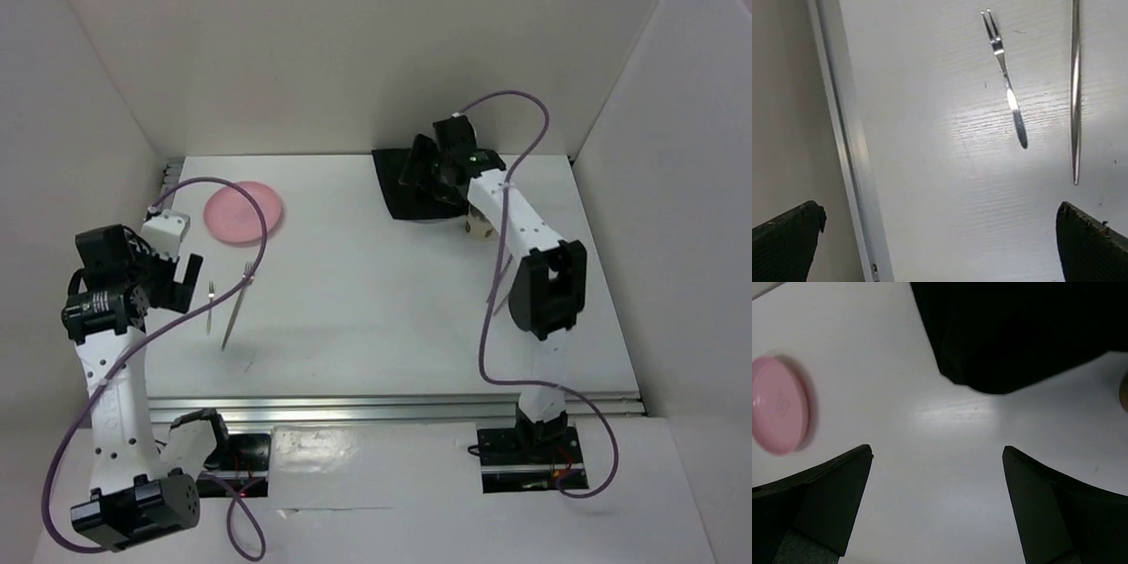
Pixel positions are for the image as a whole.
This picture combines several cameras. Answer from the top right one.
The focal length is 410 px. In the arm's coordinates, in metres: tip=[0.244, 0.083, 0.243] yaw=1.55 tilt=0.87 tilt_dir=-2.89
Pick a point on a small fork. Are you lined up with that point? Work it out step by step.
Small fork: pixel (1017, 117)
Where the gripper would land if it went straight down: (1025, 170)
Error right in the image ≈ -0.008 m
Error up in the image ≈ 0.049 m
Image right, in the arm's axes = (cos(yaw), sin(yaw)) = (cos(1.55), sin(1.55)) = (0.021, 1.000)
Image up, in the arm's axes = (-sin(yaw), cos(yaw)) = (-1.000, 0.021)
Move = error right * image right + error up * image up = -0.008 * (0.021, 1.000) + 0.049 * (-1.000, 0.021) = (-0.049, -0.007) m
New position = tip + move = (0.244, 0.083) + (-0.049, -0.007) = (0.195, 0.076) m
Length of the move = sqrt((-0.049)^2 + (-0.007)^2) = 0.049 m
Lined up (within 0.02 m)? 0.049 >= 0.02, so no
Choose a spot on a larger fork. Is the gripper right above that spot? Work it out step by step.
Larger fork: pixel (1074, 47)
Where the gripper would land if it went straight down: (1025, 170)
Error right in the image ≈ 0.042 m
Error up in the image ≈ 0.109 m
Image right, in the arm's axes = (cos(yaw), sin(yaw)) = (cos(1.55), sin(1.55)) = (0.021, 1.000)
Image up, in the arm's axes = (-sin(yaw), cos(yaw)) = (-1.000, 0.021)
Move = error right * image right + error up * image up = 0.042 * (0.021, 1.000) + 0.109 * (-1.000, 0.021) = (-0.108, 0.044) m
New position = tip + move = (0.244, 0.083) + (-0.108, 0.044) = (0.136, 0.127) m
Length of the move = sqrt((-0.108)^2 + 0.044^2) = 0.117 m
Lined up (within 0.02 m)? 0.117 >= 0.02, so no
